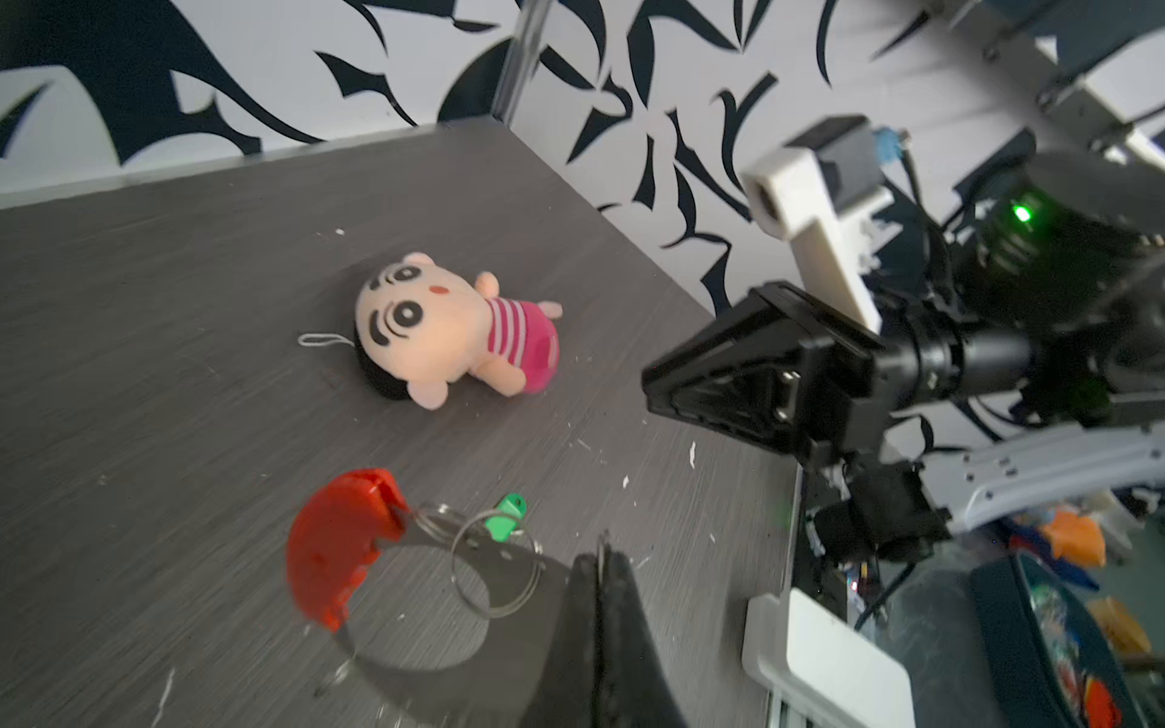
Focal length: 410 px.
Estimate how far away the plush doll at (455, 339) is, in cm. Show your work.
Actual size ≈ 17.6 cm
Endpoints: (356, 310), (555, 369)
Apparent size = √((555 - 356)² + (369 - 310)²) = 208 px
Depth = focal length · actual size / apparent size = 410 · 17.6 / 208 = 34.7 cm
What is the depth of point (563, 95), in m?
0.72
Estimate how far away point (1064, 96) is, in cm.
44.5
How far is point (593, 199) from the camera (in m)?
0.79
